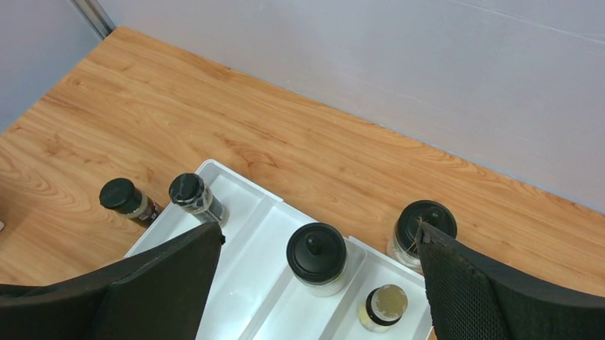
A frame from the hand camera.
Query: Lateral offset, tool tip to the white divided tray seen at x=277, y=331?
Result: 58 mm to the left.
Query: On which side, left or right, of the fingers is the tiny dark black-capped shaker seen at x=123, y=198?
Result: Left.
Query: How far is the tiny dark black-capped shaker seen at x=123, y=198 beyond where the jaws currently end, along the gripper axis?
Result: Roughly 159 mm.
